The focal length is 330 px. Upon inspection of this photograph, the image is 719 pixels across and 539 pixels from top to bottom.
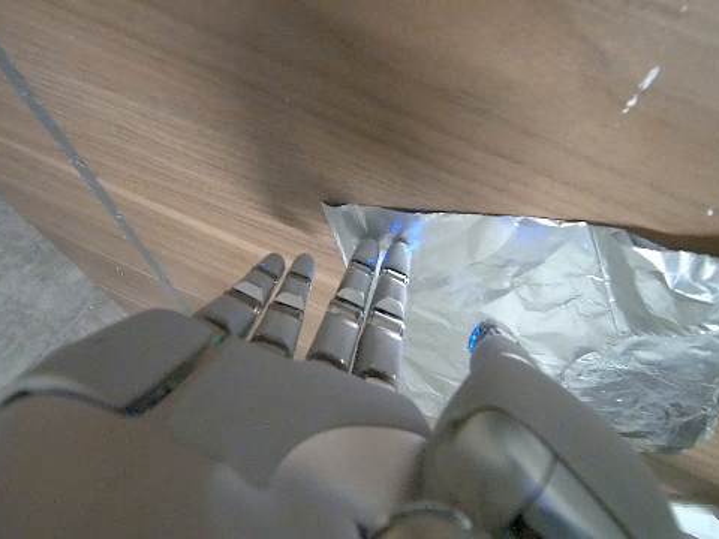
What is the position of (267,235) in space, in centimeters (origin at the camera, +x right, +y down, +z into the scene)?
(-6.8, -2.2, 24.2)

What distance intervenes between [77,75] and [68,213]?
24.0 centimetres

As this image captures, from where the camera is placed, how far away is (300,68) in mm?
136

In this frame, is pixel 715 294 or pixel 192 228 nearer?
pixel 715 294

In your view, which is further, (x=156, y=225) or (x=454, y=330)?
(x=156, y=225)

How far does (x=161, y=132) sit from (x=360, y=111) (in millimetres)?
133

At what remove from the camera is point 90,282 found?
1.864ft

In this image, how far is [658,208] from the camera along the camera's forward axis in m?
0.127

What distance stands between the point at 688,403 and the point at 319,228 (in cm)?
23.5

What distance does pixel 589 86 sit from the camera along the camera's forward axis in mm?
107

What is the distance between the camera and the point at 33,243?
0.458 metres

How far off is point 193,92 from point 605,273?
0.208 metres

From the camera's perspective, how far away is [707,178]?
0.114 meters

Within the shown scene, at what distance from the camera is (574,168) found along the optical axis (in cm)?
12.7

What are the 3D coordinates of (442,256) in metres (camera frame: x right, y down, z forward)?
(0.043, -0.006, 0.176)

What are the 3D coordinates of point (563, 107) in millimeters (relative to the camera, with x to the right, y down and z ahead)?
(67, -49, 114)

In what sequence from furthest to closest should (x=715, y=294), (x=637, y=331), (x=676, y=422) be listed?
(x=676, y=422) > (x=637, y=331) > (x=715, y=294)

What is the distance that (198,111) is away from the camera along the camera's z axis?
175 millimetres

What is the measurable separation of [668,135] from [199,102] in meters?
0.193

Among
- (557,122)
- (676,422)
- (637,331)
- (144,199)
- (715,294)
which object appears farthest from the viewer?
(144,199)

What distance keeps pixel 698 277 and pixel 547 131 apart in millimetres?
85

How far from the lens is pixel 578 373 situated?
0.205 m
